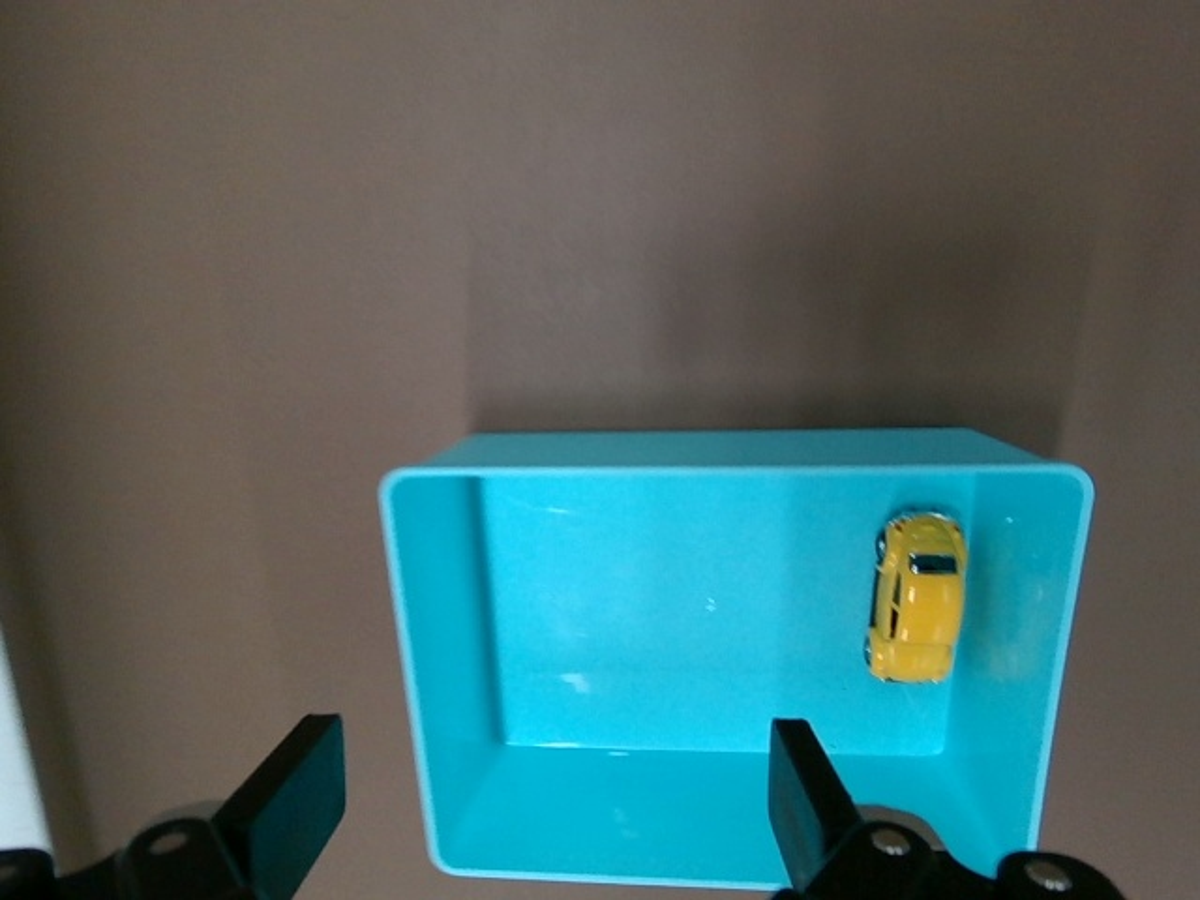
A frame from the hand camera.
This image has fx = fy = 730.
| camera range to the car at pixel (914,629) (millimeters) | 400 |
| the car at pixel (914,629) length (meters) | 0.10 |
